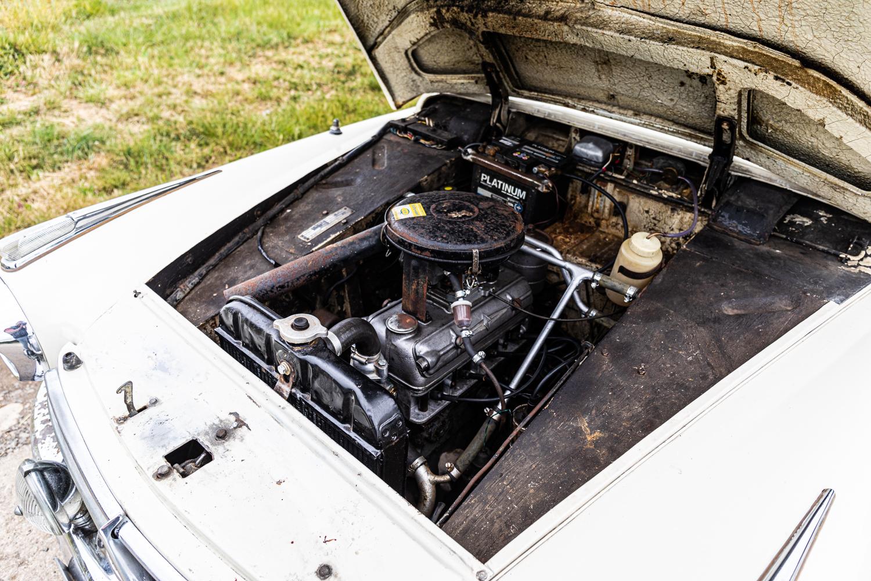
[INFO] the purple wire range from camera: 2.07 meters
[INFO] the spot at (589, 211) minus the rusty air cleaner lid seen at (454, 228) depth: 0.48 meters
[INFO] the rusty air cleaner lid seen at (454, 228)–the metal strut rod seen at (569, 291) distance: 0.31 meters
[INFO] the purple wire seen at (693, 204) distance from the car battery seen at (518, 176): 0.42 meters
